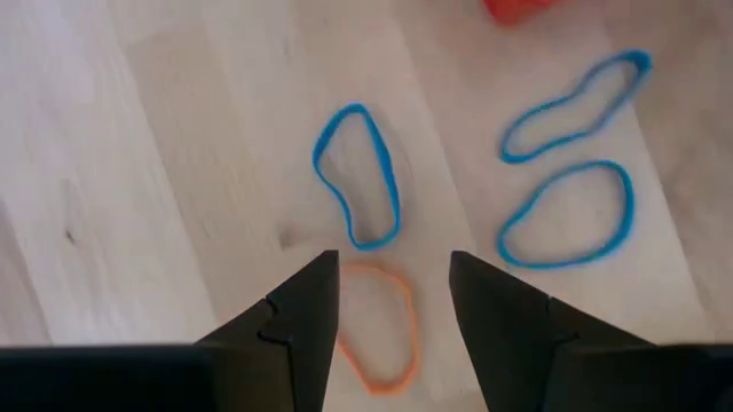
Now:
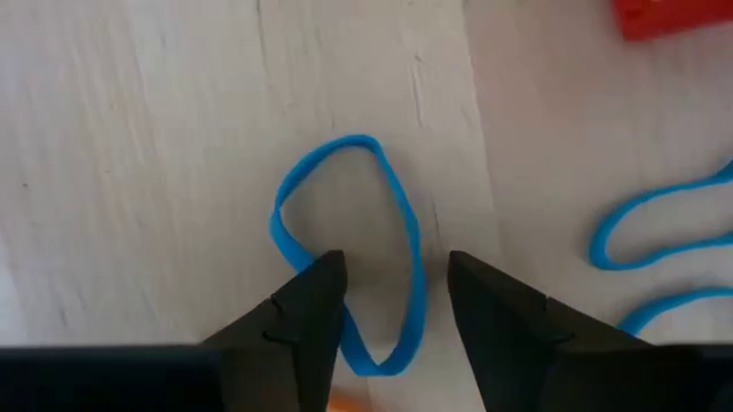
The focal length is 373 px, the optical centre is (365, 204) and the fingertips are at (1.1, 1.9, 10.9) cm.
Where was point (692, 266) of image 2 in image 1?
[565, 153]
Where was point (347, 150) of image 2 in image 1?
[349, 115]
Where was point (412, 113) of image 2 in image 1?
[380, 87]
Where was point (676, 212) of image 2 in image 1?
[550, 119]
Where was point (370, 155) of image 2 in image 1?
[361, 115]
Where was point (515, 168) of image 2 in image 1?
[448, 111]
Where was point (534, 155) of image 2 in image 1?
[458, 102]
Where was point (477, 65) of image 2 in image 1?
[413, 55]
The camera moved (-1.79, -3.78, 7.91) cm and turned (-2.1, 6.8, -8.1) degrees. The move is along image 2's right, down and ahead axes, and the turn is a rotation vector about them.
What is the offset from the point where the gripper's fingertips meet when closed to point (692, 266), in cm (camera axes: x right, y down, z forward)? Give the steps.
Same point in image 1: (565, 153)
Lens distortion: small
Corrected for the turn = (565, 153) rotated by (2.1, -6.8, 8.1) degrees = (518, 166)
Disparity in x = 518 − 692 = -174 px
Pixels from centre = 518 − 365 = 153 px
Depth = (focal length × move right − pixels from centre × move ahead) ÷ disparity = (373 × (-1.79) − 153 × 7.91) ÷ (-174) = (-667.67 − 1210.23) ÷ (-174) = -1877.9 ÷ (-174) = 10.8 cm
Right of the camera = (x − centre x) × depth ÷ focal length = (692 − 365) × 10.8 ÷ 373 = 9.5 cm
Down from the camera = (y − centre y) × depth ÷ focal length = (266 − 204) × 10.8 ÷ 373 = 1.8 cm
From the fingertips = (right, down, depth) − fingertips = (9.5, 1.8, 10.8) − (1.1, 1.9, 10.9) = (8.4, -0.1, -0.1) cm
Between the fingers? no
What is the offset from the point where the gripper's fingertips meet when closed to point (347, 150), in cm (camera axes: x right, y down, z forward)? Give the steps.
Same point in image 1: (349, 115)
Lens distortion: small
Corrected for the turn = (349, 115) rotated by (2.1, -6.8, 8.1) degrees = (318, 95)
Disparity in y = 95 − 150 = -55 px
Pixels from centre = 95 − 204 = -109 px
Depth = (focal length × move down − pixels from centre × move ahead) ÷ disparity = (373 × (-3.78) − (-109) × 7.91) ÷ (-55) = (-1409.94 − (-862.19)) ÷ (-55) = -547.75 ÷ (-55) = 10.0 cm
Right of the camera = (x − centre x) × depth ÷ focal length = (347 − 365) × 10.0 ÷ 373 = -0.5 cm
Down from the camera = (y − centre y) × depth ÷ focal length = (150 − 204) × 10.0 ÷ 373 = -1.4 cm
From the fingertips = (right, down, depth) − fingertips = (-0.5, -1.4, 10.0) − (1.1, 1.9, 10.9) = (-1.6, -3.3, -0.9) cm
Between the fingers? no
